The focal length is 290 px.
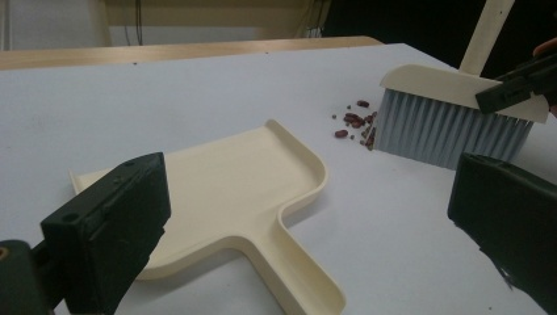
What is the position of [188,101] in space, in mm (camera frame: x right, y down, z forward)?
(-99, -61, 312)

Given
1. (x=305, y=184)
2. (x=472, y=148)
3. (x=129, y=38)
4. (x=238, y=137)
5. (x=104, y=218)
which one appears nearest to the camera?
(x=104, y=218)

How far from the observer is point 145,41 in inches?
54.88

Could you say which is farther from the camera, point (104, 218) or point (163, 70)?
point (163, 70)

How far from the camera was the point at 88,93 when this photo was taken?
0.945 feet

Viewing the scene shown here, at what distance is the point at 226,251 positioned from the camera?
0.185 m

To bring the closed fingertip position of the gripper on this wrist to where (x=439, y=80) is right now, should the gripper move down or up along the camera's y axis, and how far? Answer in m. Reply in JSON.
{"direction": "up", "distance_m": 0.079}

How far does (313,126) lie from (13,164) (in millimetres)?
261

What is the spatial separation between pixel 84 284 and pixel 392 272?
0.622 feet

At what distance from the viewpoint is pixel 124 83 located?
315 mm

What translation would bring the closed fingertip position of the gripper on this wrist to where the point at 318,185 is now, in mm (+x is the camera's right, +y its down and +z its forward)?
(23, 21, 121)

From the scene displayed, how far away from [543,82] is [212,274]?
32.7 cm

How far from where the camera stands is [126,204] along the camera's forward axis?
0.069m

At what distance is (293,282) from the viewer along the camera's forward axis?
0.176 meters

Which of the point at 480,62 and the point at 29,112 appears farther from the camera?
the point at 480,62

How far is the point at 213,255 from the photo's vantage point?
0.595ft

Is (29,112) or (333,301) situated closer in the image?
(333,301)

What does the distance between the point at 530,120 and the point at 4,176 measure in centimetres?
44.7

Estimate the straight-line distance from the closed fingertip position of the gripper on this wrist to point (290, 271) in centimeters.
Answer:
9.9

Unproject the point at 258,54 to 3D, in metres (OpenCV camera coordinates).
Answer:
(-0.033, -0.165, 0.454)

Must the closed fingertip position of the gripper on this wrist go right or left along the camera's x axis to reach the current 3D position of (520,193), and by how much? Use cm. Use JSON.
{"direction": "right", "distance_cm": 5.0}

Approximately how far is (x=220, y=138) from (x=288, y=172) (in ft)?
0.246

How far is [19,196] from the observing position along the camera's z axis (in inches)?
7.31

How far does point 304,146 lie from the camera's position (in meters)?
0.256

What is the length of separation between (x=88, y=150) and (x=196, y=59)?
0.713 feet

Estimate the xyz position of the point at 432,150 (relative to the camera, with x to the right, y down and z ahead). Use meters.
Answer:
(0.166, -0.008, 0.306)

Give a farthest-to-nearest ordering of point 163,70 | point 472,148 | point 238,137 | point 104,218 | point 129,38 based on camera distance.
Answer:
point 129,38
point 163,70
point 472,148
point 238,137
point 104,218
